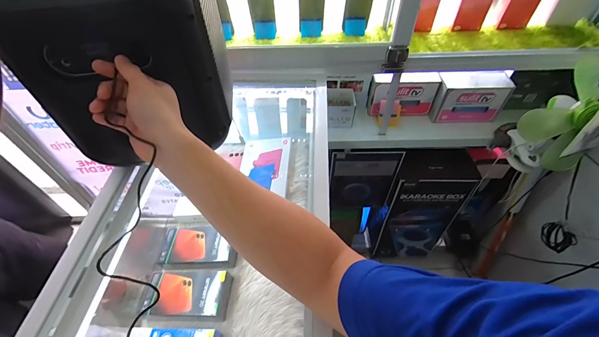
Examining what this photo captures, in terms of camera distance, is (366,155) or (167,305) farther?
(366,155)

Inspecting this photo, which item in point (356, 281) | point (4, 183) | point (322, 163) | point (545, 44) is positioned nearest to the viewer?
point (356, 281)

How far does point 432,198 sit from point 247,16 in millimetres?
915

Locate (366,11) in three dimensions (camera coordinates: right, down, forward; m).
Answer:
(0.196, -0.462, 0.869)

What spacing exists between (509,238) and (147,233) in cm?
135.3

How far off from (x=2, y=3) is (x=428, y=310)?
524 mm

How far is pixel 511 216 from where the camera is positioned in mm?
1139

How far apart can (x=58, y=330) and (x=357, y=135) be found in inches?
35.54

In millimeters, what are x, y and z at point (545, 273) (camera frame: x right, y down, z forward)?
(818, 350, 980)

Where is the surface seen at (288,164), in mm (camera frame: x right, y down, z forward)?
(-31, -12, 832)

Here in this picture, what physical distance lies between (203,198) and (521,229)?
1290 mm

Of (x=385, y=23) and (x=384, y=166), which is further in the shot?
(x=384, y=166)

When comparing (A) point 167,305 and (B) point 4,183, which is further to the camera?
(B) point 4,183

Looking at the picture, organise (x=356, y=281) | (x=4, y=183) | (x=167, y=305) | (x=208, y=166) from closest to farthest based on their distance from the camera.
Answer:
1. (x=356, y=281)
2. (x=208, y=166)
3. (x=167, y=305)
4. (x=4, y=183)

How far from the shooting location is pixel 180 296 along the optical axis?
0.626 metres

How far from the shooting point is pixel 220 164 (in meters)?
0.352

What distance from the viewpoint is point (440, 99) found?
3.191 feet

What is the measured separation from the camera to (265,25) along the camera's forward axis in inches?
34.56

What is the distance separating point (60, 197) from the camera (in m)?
1.776

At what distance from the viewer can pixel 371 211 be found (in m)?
1.362

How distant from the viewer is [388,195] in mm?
1209

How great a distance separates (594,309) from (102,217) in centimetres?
59.8

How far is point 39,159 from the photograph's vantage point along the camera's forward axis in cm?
137.0
